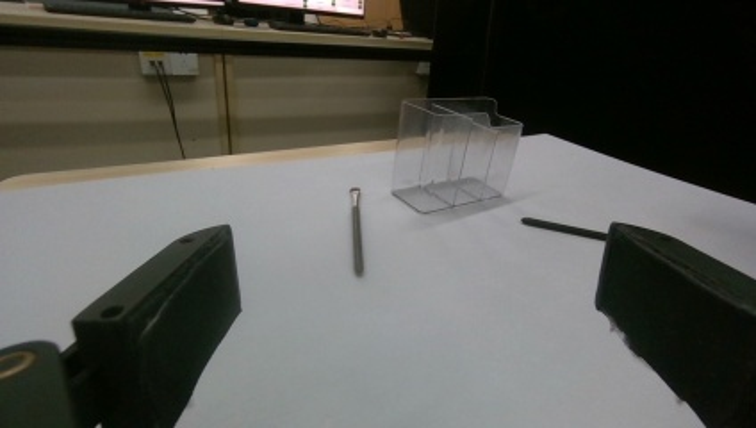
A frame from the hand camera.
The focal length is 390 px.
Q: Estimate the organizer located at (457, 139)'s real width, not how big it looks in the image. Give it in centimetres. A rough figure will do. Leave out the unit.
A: 13
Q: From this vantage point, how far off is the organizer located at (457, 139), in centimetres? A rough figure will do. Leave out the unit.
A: 36
